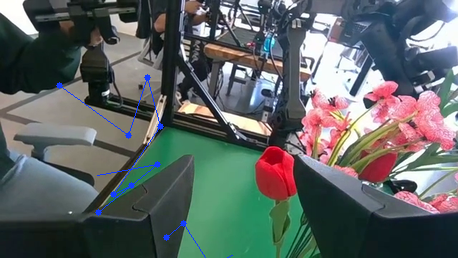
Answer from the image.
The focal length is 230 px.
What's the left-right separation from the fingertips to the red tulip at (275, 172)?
Right by 2.3 cm
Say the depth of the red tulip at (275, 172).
16.5 cm
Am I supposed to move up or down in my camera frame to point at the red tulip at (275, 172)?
Down
